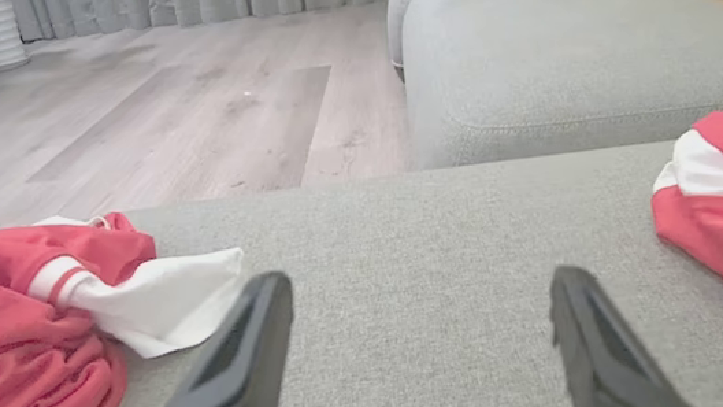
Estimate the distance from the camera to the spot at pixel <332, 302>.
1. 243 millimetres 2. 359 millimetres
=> 2. 359 millimetres
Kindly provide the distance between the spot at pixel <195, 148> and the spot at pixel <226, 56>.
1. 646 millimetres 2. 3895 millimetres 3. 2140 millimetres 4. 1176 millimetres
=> 4. 1176 millimetres
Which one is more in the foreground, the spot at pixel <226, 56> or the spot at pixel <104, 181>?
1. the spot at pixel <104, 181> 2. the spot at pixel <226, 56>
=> 1. the spot at pixel <104, 181>
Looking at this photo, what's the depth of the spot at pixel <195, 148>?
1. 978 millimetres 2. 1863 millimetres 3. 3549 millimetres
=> 2. 1863 millimetres
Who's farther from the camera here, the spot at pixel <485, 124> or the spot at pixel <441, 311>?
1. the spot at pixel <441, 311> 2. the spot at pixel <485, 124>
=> 2. the spot at pixel <485, 124>
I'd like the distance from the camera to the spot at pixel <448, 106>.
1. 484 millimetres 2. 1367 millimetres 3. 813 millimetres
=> 3. 813 millimetres
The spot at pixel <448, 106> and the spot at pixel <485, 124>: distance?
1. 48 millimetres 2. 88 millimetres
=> 2. 88 millimetres
